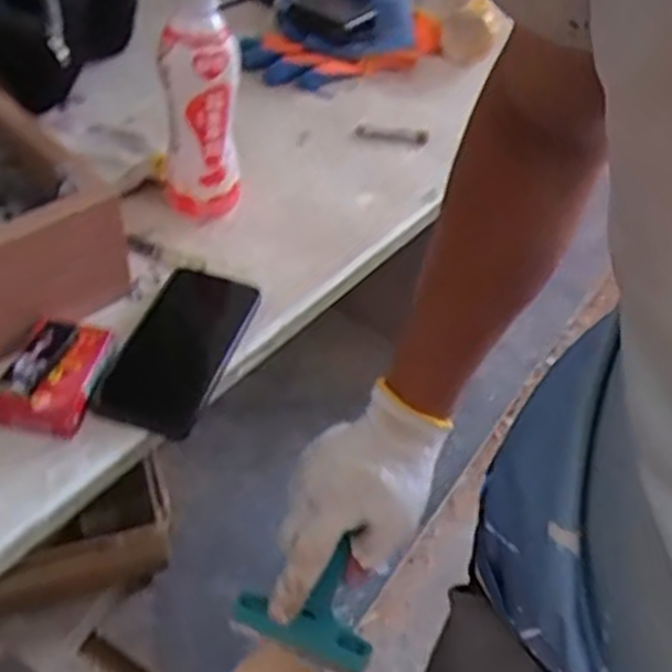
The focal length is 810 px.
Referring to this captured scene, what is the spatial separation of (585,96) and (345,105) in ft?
1.414

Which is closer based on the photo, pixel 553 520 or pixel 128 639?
pixel 553 520

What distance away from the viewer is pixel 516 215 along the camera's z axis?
510 mm

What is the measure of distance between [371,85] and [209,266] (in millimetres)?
356

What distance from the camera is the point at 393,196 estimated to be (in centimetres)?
76.5

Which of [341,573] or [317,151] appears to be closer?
[341,573]

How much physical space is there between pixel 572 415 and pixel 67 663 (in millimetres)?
1009

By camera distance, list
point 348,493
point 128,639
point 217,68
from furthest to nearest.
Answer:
point 128,639 → point 217,68 → point 348,493

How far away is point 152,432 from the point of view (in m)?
0.561

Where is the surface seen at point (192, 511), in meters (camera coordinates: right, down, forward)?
(-0.237, 0.289, 1.335)

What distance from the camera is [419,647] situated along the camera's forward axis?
126.4 cm

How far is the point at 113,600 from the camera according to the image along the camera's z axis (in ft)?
4.022

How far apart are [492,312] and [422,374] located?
61 mm

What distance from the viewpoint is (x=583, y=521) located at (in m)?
0.416

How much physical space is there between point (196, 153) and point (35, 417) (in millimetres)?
263

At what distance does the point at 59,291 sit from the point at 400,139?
0.400 meters

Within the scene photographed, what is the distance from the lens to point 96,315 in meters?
0.627

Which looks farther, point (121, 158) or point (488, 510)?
point (121, 158)

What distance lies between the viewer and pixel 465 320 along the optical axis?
527 millimetres

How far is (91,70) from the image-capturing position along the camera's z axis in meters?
0.842

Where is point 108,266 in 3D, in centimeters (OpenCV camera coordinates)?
(-17.1, -5.2, 60.7)

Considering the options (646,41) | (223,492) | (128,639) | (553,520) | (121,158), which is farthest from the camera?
(223,492)

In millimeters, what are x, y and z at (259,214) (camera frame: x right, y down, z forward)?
(-68, -109, 725)
